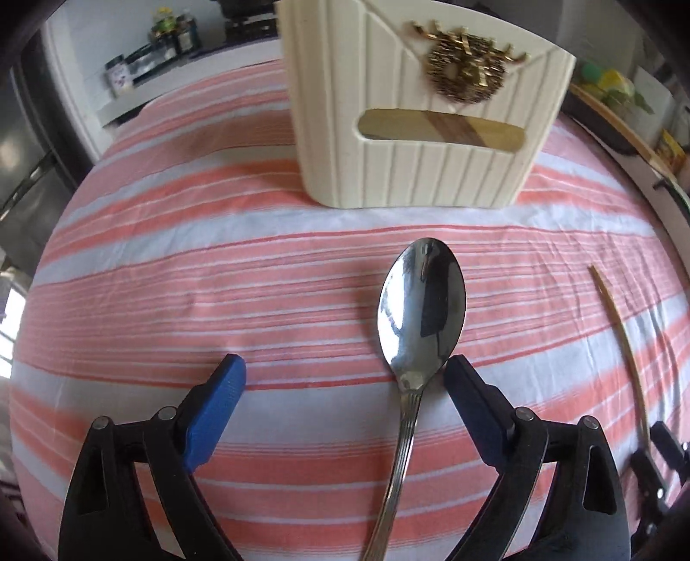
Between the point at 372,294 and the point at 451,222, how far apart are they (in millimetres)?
71

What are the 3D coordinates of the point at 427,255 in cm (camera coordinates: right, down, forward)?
(3.9, -1.4, 11.8)

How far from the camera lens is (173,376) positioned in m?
0.109

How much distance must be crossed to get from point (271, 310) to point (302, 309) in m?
0.015

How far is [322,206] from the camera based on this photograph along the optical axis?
159 millimetres

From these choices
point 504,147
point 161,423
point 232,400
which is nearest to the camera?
point 161,423

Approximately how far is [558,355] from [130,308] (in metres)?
0.254

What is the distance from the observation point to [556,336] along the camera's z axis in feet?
0.371

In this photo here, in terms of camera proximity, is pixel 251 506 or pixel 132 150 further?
pixel 132 150

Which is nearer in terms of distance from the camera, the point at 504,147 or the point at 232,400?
the point at 232,400

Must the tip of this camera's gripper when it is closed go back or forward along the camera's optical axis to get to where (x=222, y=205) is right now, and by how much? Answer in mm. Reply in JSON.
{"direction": "forward", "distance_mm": 32}

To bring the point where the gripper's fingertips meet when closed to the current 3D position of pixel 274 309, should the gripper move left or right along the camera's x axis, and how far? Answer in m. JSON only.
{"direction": "left", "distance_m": 0.033}

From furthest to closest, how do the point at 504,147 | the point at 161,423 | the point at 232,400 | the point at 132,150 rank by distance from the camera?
the point at 132,150 > the point at 504,147 > the point at 232,400 > the point at 161,423

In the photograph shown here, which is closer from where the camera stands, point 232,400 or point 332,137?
point 232,400

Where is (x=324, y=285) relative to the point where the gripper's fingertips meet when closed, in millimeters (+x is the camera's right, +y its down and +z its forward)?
(-9, -35, 1)

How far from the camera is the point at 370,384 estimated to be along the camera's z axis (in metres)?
0.108

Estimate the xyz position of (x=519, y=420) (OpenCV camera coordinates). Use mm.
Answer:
(55, 42, 62)

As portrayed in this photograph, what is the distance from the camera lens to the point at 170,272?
0.138 metres

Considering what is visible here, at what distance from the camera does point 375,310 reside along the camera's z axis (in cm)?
12.5

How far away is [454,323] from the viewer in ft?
0.362

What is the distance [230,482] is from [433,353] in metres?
0.107

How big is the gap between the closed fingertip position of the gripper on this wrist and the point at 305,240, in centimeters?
6.5

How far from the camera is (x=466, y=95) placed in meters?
0.088

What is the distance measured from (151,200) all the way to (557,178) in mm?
372

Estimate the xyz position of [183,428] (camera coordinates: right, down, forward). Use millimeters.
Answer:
(-48, 43, 61)

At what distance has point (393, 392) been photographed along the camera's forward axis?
0.348 feet

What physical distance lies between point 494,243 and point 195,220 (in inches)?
7.67
